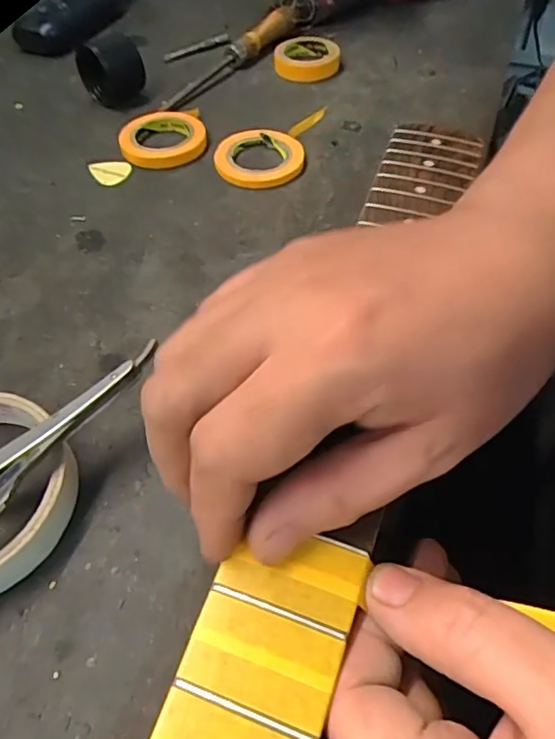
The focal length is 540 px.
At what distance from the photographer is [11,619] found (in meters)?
0.198

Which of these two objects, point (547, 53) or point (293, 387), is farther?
point (547, 53)

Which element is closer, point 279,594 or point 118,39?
point 279,594

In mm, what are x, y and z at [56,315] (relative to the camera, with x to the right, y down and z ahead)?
(-117, -29, 288)

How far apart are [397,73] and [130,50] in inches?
8.23

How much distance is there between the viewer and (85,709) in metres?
0.181

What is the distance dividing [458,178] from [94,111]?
28.3cm

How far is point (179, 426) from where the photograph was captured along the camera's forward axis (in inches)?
6.62

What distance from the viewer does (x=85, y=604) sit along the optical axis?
0.659ft

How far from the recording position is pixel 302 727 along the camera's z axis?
0.505ft

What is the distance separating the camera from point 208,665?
0.164 meters

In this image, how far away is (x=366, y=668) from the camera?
16.5 cm

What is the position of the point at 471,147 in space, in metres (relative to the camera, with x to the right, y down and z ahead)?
(0.117, -0.134, 0.326)

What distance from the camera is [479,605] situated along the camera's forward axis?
0.158 metres

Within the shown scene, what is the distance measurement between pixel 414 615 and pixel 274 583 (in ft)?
0.147

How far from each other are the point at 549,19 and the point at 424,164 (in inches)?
30.41

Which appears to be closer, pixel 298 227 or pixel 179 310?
pixel 179 310

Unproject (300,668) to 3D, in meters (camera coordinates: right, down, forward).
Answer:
(0.007, 0.090, 0.163)

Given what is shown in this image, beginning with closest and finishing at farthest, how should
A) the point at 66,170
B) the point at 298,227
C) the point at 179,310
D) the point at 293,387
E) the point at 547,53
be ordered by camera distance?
the point at 293,387
the point at 179,310
the point at 298,227
the point at 66,170
the point at 547,53

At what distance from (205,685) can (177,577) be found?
0.051m

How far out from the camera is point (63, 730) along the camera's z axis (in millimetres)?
177

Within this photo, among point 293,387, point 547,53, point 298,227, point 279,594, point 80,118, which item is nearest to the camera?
point 293,387

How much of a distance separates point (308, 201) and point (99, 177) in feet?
0.467
